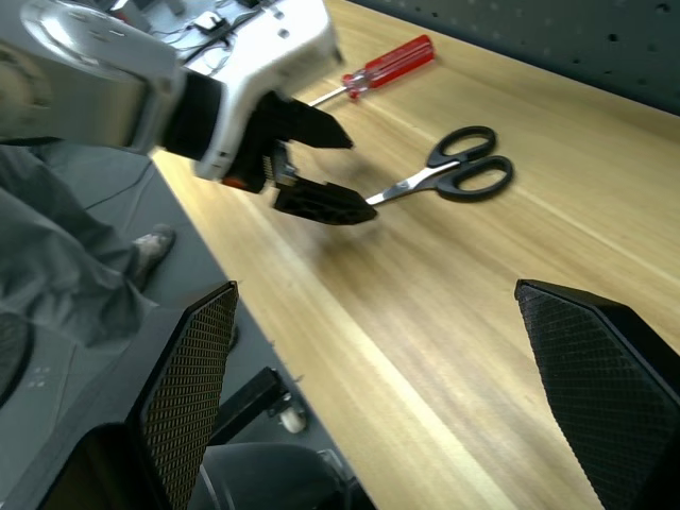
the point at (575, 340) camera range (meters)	0.079
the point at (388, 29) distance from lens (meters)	0.422
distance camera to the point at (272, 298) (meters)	0.302
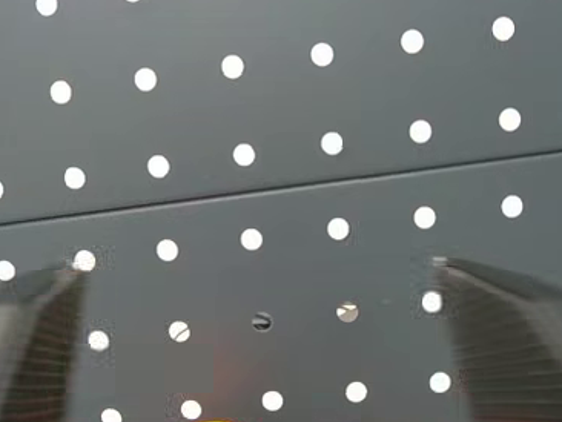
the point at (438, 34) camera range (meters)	0.169
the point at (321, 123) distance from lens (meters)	0.170
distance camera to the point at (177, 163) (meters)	0.169
